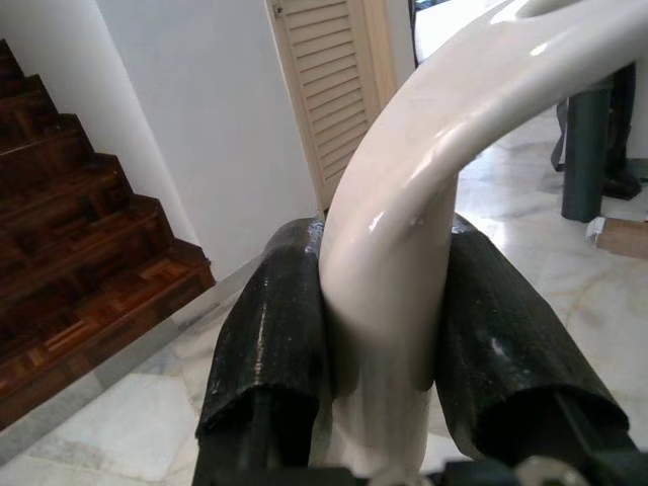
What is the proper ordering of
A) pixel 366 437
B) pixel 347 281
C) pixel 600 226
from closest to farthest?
pixel 347 281
pixel 366 437
pixel 600 226

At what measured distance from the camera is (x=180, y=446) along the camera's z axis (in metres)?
1.006

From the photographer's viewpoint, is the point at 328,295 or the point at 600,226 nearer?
the point at 328,295

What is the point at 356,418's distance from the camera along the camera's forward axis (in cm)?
7.8

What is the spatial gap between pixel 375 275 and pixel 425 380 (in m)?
0.028

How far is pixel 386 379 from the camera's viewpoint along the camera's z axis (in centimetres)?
6.9

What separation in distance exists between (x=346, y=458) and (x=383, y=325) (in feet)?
0.140

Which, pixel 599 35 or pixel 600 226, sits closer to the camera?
pixel 599 35

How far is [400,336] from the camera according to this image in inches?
2.50

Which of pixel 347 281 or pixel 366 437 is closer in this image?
pixel 347 281

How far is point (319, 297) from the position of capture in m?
0.066

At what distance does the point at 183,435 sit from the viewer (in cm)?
102.5

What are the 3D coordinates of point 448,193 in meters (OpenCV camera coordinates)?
(0.017, -0.006, 0.056)

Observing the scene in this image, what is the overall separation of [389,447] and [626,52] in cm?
8.0

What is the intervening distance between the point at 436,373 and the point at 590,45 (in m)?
0.057

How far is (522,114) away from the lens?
65 millimetres

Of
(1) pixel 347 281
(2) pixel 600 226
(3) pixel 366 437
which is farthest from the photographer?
(2) pixel 600 226

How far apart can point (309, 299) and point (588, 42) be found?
57 millimetres

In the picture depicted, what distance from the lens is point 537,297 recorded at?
0.210 ft

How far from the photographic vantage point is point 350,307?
0.062m

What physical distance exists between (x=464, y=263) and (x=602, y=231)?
4.566 ft

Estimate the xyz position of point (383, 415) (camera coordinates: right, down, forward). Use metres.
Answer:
(0.011, 0.033, 0.076)

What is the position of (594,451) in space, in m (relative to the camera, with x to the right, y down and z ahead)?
(0.042, 0.033, 0.064)
